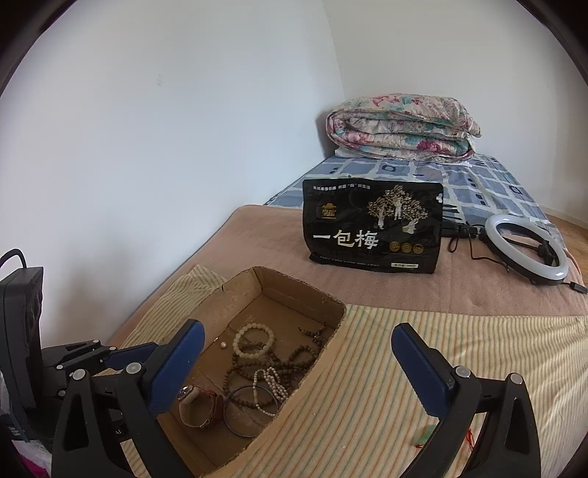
**Question:** Work out whether the surface at (208,224) or the surface at (347,256) is the more distant one.
**Answer:** the surface at (208,224)

**Question:** How far is the surface at (236,227) from where the picture was taken? No need to be exact. Spell it out.
**Answer:** fifty-eight centimetres

**Question:** Depth reading at the surface at (225,188)? No need to be exact. Spell it out.
**Answer:** sixty centimetres

**Question:** depth from camera for the surface at (301,110)
No need to be exact. Spell it out.
**Answer:** eighty-four centimetres

**Question:** The surface at (290,89) further away than the surface at (201,146)?
**Answer:** yes

**Question:** Tell me the distance between the surface at (208,224) and the surface at (201,146). No need to be exact. Spell it out.
**Answer:** twenty-one centimetres

